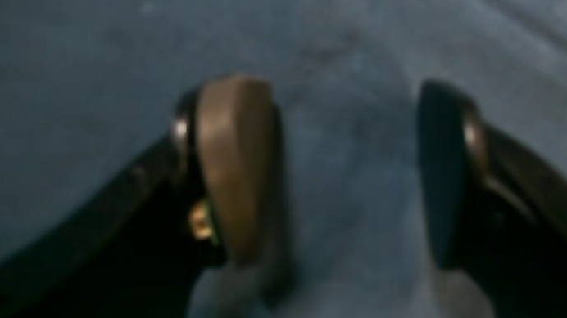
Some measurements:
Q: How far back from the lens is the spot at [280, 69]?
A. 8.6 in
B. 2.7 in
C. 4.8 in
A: C. 4.8 in
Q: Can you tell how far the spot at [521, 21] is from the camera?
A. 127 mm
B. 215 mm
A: A. 127 mm
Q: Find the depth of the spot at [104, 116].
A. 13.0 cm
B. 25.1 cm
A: A. 13.0 cm
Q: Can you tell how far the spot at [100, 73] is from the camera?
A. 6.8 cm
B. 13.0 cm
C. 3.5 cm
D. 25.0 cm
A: B. 13.0 cm
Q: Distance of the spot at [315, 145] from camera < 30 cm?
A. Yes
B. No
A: A. Yes
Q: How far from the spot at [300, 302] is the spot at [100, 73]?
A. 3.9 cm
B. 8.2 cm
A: B. 8.2 cm
